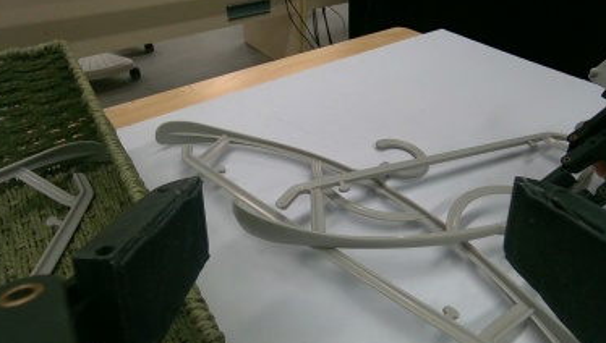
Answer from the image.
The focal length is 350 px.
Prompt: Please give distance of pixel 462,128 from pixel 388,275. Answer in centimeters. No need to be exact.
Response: Approx. 24 cm.

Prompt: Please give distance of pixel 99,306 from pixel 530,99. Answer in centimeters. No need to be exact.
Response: Approx. 56 cm.

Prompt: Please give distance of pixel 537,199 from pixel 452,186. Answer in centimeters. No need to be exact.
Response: Approx. 27 cm.

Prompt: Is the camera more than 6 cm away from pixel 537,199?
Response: Yes.

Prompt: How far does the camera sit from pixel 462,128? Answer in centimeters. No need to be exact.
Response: Approx. 42 cm.

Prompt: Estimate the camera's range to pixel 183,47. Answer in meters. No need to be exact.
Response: Approx. 2.02 m.

